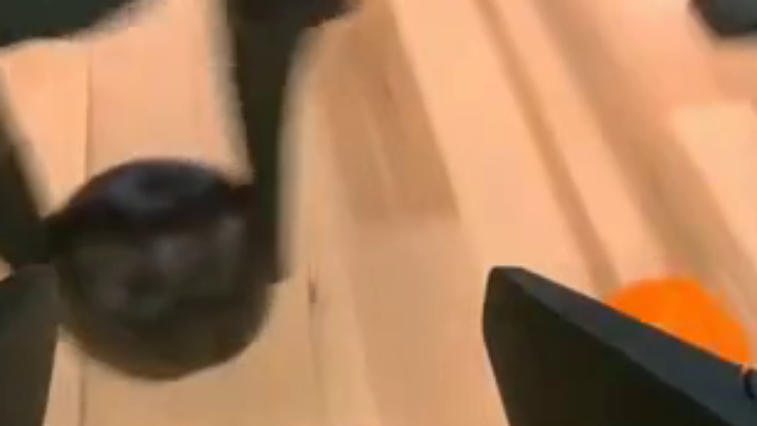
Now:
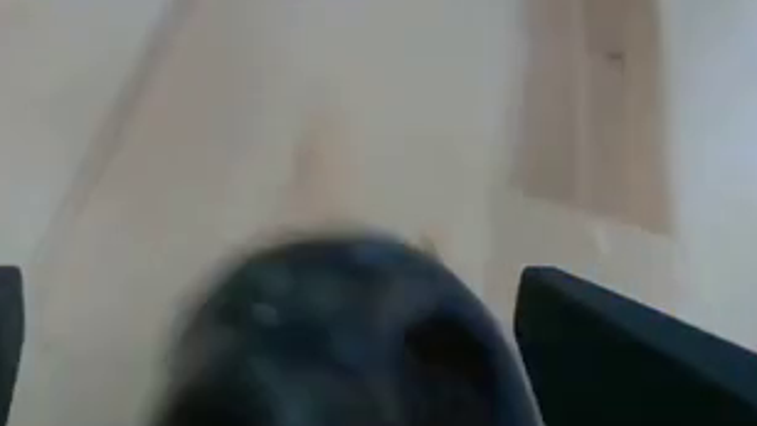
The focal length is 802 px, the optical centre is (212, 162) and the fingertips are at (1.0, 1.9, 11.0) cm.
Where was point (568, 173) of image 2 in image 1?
[380, 194]
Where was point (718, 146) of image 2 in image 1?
[470, 134]
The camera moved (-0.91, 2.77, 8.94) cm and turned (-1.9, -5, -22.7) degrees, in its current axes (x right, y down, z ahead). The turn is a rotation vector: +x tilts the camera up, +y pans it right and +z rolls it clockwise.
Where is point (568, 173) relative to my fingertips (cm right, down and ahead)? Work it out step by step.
Same point in image 1: (380, 194)
Lens distortion: small
With the camera's turn undone = (380, 194) rotated by (1.9, 5, 22.7) degrees = (431, 246)
Disparity in x = 431 - 568 = -137 px
Pixels from centre = 431 - 212 = 219 px
Depth = (focal length × move right - pixels from centre × move ahead) / disparity = (802 × (-0.91) - 219 × 8.94) / (-137) = (-729.82 - 1957.86) / (-137) = -2687.68 / (-137) = 19.6 cm
Right of the camera = (x - centre x) × depth / focal length = (568 - 212) × 19.6 / 802 = 8.7 cm
Down from the camera = (y - centre y) × depth / focal length = (173 - 162) × 19.6 / 802 = 0.3 cm
Offset = (right, down, depth) - fingertips = (8.7, 0.3, 19.6) - (1.0, 1.9, 11.0) = (7.7, -1.6, 8.6) cm
Between the fingers? no
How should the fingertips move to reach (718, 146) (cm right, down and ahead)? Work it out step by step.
Same point in image 1: (470, 134)
Lens distortion: small
With the camera's turn undone = (470, 134) rotated by (1.9, 5, 22.7) degrees = (543, 226)
Disparity in x = 543 - 718 = -175 px
Pixels from centre = 543 - 212 = 331 px
Depth = (focal length × move right - pixels from centre × move ahead) / disparity = (802 × (-0.91) - 331 × 8.94) / (-175) = (-729.82 - 2959.14) / (-175) = -3688.96 / (-175) = 21.1 cm
Right of the camera ≈ 13.5 cm
Down from the camera ≈ -0.4 cm
Offset = (right, down, depth) - fingertips = (13.5, -0.4, 21.1) - (1.0, 1.9, 11.0) = (12.5, -2.3, 10.1) cm
Between the fingers? no
